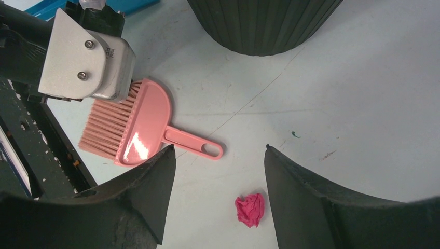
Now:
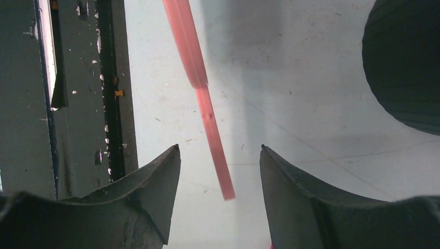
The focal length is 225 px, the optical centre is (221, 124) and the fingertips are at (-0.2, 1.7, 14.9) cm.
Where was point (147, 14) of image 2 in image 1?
[64, 102]
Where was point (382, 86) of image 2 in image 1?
[231, 39]
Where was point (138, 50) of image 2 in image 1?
[69, 127]
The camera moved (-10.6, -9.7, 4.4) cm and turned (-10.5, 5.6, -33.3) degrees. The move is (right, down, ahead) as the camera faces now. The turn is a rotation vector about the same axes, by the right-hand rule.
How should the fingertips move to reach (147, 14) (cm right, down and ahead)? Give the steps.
In image 1: (64, 102)
Lens distortion: small
Without the rotation = (64, 102) rotated by (10.5, -5.6, 33.3) degrees = (74, -46)
Disparity in x = 74 − 147 = -73 px
Pixels from centre = 74 − 221 = -147 px
Depth = (focal length × move right − pixels from centre × move ahead) ÷ disparity = (225 × (-10.6) − (-147) × 4.4) ÷ (-73) = (-2385 − (-646.8)) ÷ (-73) = -1738.2 ÷ (-73) = 23.8 cm
Right of the camera ≈ -8.0 cm
Down from the camera ≈ -11.7 cm
From the fingertips = (right, down, depth) − fingertips = (-8.0, -11.7, 23.8) − (-0.2, 1.7, 14.9) = (-7.8, -13.4, 8.9) cm
Would closing now pinch that exact spot? no
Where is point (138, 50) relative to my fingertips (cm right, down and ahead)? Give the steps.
In image 1: (69, 127)
Lens distortion: small
Without the rotation = (69, 127) rotated by (10.5, -5.6, 33.3) degrees = (66, -16)
Disparity in x = 66 − 138 = -72 px
Pixels from centre = 66 − 221 = -155 px
Depth = (focal length × move right − pixels from centre × move ahead) ÷ disparity = (225 × (-10.6) − (-155) × 4.4) ÷ (-72) = (-2385 − (-682)) ÷ (-72) = -1703 ÷ (-72) = 23.7 cm
Right of the camera = (x − centre x) × depth ÷ focal length = (138 − 221) × 23.7 ÷ 225 = -8.7 cm
Down from the camera = (y − centre y) × depth ÷ focal length = (50 − 124) × 23.7 ÷ 225 = -7.8 cm
From the fingertips = (right, down, depth) − fingertips = (-8.7, -7.8, 23.7) − (-0.2, 1.7, 14.9) = (-8.5, -9.5, 8.8) cm
Would closing now pinch that exact spot? no
